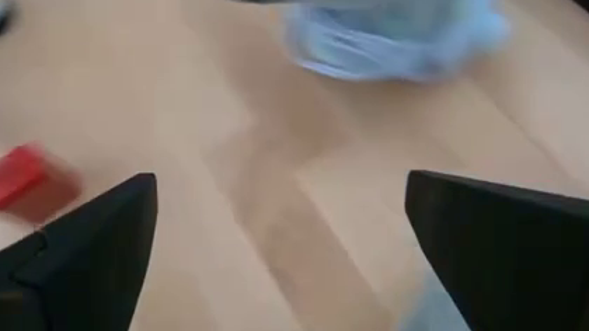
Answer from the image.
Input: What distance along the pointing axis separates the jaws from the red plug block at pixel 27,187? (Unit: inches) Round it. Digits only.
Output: 6
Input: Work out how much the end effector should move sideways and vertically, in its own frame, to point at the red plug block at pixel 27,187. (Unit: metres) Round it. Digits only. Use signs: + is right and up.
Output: [-0.15, -0.09]
